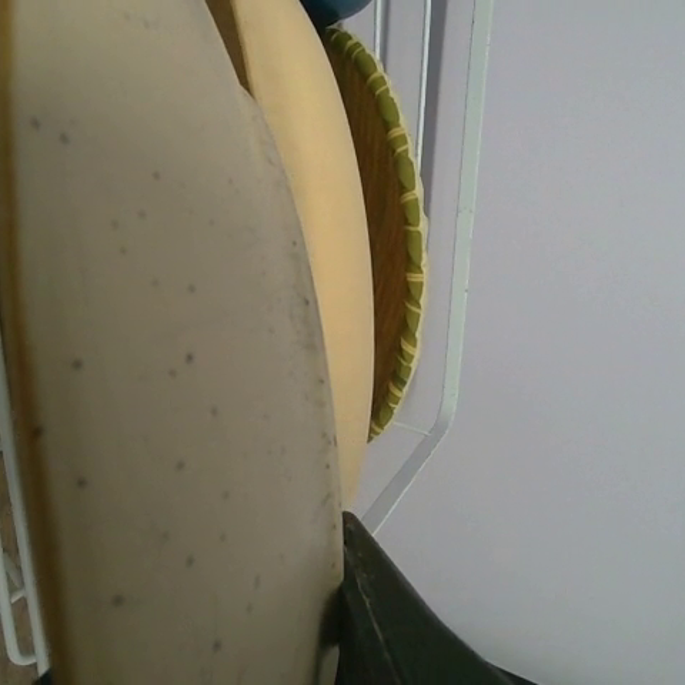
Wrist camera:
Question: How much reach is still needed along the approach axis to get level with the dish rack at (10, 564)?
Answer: ~9.6 centimeters

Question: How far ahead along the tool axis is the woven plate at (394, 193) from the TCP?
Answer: ~10.6 centimeters

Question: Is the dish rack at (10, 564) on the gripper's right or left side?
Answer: left

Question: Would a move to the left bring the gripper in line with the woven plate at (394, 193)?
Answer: no

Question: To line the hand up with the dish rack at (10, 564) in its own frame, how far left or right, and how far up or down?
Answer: left: 10.7 centimeters, down: 10.9 centimeters

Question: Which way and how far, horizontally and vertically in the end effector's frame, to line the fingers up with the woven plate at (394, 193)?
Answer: right: 3.8 centimeters, up: 4.0 centimeters

